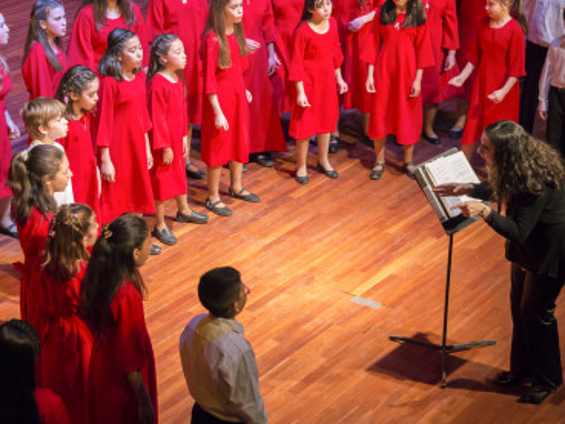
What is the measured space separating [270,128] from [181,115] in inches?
42.0

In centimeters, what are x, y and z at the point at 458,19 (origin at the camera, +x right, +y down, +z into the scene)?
(114, -125, 703)

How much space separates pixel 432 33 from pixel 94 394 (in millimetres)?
3588

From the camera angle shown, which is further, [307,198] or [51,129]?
[307,198]

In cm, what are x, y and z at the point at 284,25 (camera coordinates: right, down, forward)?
(1, -111, 655)

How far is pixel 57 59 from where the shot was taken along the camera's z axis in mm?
5745

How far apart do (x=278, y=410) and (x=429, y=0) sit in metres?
3.02

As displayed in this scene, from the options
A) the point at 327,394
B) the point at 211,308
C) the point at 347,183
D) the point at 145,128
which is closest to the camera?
the point at 211,308

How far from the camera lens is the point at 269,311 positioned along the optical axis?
17.3 feet

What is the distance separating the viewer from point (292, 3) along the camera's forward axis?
21.4 ft

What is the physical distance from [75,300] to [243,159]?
8.00 feet

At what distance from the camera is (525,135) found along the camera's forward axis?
4270 mm

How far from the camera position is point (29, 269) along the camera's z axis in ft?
13.8

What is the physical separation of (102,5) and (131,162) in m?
1.02

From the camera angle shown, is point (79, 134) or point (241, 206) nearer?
point (79, 134)

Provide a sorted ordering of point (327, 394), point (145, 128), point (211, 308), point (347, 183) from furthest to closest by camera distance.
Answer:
point (347, 183) > point (145, 128) > point (327, 394) > point (211, 308)

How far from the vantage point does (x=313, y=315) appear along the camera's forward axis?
5.25 m

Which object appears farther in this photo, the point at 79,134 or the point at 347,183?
the point at 347,183

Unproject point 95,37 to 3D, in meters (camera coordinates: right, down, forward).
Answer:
(-1.02, -0.96, 6.07)

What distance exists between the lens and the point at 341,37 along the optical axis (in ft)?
22.2

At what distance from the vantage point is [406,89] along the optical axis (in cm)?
645

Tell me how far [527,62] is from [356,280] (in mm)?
2128

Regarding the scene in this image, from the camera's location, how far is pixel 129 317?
363 cm
